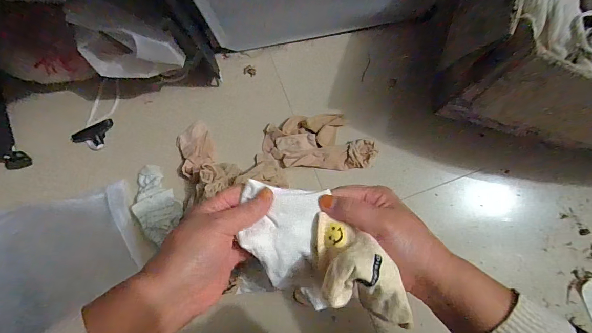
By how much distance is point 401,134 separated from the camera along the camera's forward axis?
531mm

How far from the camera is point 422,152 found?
52.3cm

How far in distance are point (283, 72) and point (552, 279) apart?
53.5 centimetres

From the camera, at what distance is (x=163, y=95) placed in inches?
22.30

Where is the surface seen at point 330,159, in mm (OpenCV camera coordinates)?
(54, -12, 520)

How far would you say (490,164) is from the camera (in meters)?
0.54

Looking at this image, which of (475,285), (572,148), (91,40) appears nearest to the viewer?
(475,285)

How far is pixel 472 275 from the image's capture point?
261 mm

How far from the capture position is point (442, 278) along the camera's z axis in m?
0.26

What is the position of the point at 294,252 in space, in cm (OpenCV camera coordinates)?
(-0.2, 7.8, 29.5)

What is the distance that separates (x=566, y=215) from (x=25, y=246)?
82.1 cm

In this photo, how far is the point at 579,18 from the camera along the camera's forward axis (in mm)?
355

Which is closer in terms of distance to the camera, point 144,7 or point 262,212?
point 262,212

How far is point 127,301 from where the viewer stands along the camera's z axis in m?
0.23

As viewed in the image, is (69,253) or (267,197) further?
(69,253)

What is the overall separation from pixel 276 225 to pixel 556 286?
48.0cm

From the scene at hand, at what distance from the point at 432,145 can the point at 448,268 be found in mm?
309

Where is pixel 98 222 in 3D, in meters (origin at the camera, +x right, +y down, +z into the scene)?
(-0.307, 0.086, 0.508)

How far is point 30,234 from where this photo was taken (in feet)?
1.55

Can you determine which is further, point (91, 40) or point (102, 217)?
point (102, 217)

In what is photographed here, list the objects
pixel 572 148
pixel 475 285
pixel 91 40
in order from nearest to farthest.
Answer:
pixel 475 285 < pixel 91 40 < pixel 572 148

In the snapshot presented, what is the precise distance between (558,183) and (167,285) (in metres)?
0.58

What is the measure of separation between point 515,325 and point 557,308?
0.34 metres
